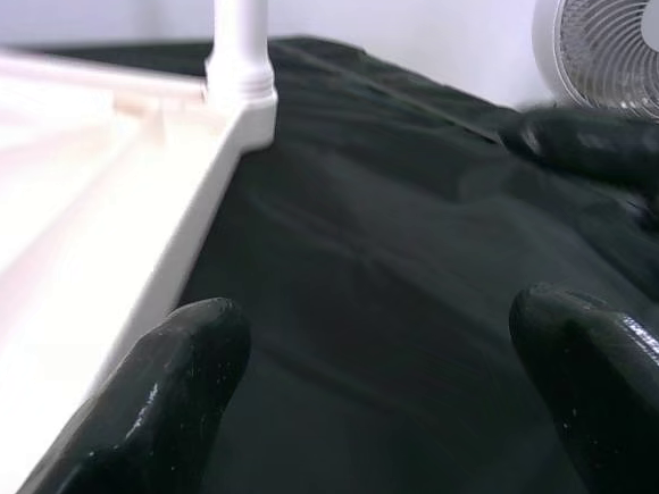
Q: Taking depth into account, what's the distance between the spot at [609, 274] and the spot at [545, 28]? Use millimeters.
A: About 477 millimeters.
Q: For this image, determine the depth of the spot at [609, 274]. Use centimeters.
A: The camera is 25.6 centimeters from the spot at [609, 274].
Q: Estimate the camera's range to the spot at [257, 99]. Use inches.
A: It's 12.5 inches away.
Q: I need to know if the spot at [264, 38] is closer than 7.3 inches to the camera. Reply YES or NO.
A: NO
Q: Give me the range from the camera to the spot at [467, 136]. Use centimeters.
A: 39.1 centimeters.
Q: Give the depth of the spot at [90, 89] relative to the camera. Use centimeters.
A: Depth: 31.0 centimeters.
